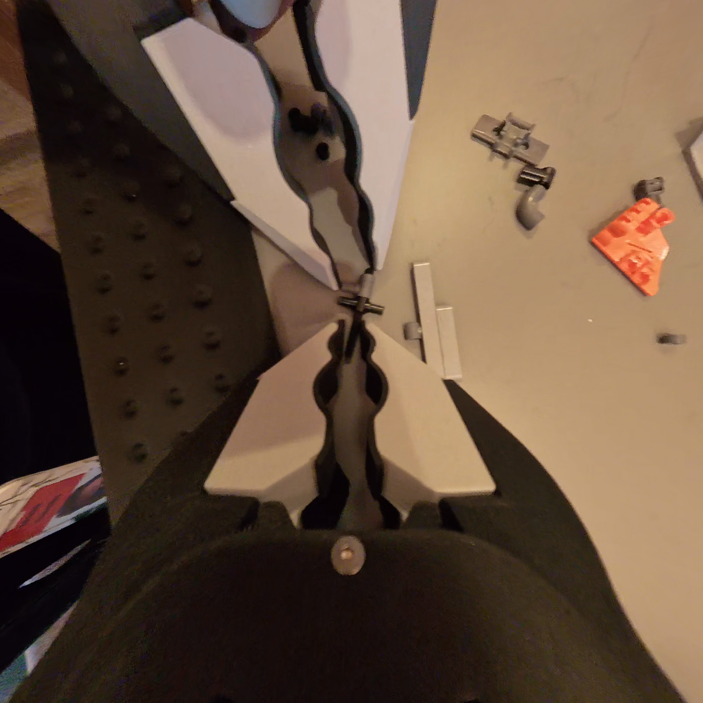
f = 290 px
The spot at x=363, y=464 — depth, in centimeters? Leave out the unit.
15.2

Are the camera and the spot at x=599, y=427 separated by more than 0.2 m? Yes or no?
No

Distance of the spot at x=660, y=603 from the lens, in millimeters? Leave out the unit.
133

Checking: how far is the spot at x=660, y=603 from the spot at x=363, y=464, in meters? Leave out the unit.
0.146

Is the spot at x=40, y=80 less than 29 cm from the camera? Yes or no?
Yes

